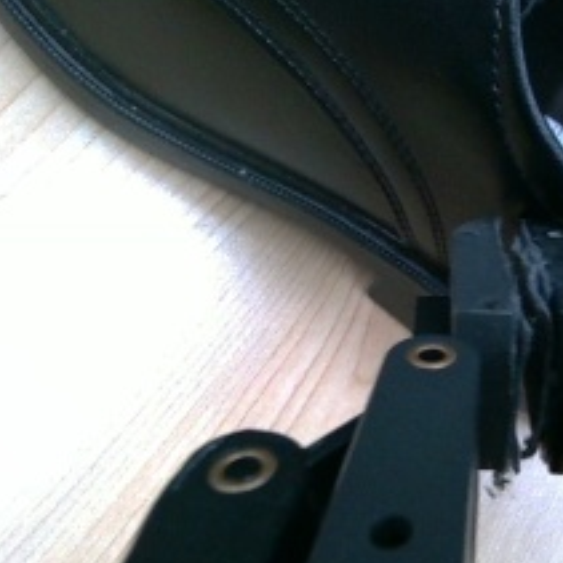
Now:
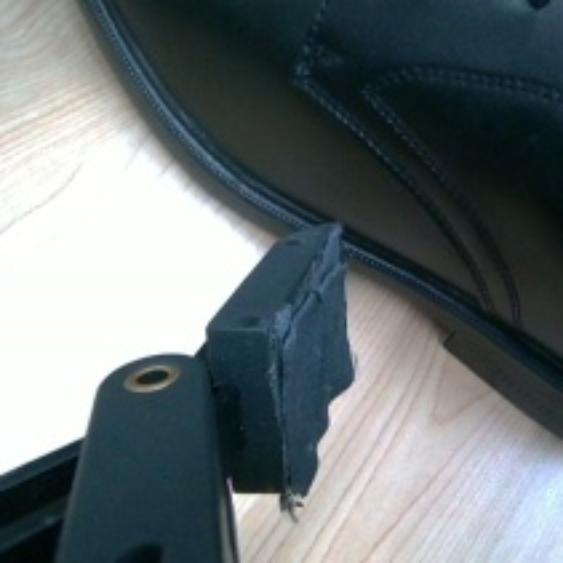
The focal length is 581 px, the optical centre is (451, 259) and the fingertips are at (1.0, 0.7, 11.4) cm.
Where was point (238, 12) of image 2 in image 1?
out of view
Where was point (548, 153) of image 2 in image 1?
[461, 12]
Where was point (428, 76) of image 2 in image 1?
out of view
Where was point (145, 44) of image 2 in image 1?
out of view
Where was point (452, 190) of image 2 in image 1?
[349, 76]
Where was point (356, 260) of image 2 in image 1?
[258, 188]
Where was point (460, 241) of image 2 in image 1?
[365, 146]
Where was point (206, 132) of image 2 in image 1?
[66, 27]
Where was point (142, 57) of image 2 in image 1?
out of view
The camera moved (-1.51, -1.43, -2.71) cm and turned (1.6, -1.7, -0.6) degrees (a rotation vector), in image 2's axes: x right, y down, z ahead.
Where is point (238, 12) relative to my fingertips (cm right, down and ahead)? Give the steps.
Same point in image 1: out of view, so can't triangulate
Depth by eye ~ 14.6 cm
Right of the camera = (x - centre x) * depth / focal length = (238 - 451) * 14.6 / 581 = -5.4 cm
Down from the camera = (y - centre y) * depth / focal length = (12 - 259) * 14.6 / 581 = -6.2 cm
From the fingertips = (right, down, depth) - fingertips = (-5.4, -6.2, 14.6) - (1.0, 0.7, 11.4) = (-6.4, -6.9, 3.2) cm
If I closed now, would that point be between the fingertips? no
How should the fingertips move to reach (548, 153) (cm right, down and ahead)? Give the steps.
Same point in image 1: (461, 12)
Lens distortion: small
Corrected for the turn = (461, 12) rotated by (-1.6, 1.7, 0.6) degrees = (481, 31)
Shift in y = 31 - 153 = -122 px
Pixels from centre = 31 - 259 = -228 px
Depth = (focal length * move down - pixels from centre * move ahead) / shift = (581 * (-1.43) - (-228) * (-2.71)) / (-122) = (-830.83 - 617.88) / (-122) = -1448.71 / (-122) = 11.9 cm
Right of the camera = (x - centre x) * depth / focal length = (548 - 451) * 11.9 / 581 = 2.0 cm
Down from the camera = (y - centre y) * depth / focal length = (153 - 259) * 11.9 / 581 = -2.2 cm
From the fingertips = (right, down, depth) - fingertips = (2.0, -2.2, 11.9) - (1.0, 0.7, 11.4) = (1.0, -2.9, 0.5) cm
If I closed now, would that point be between the fingertips? no
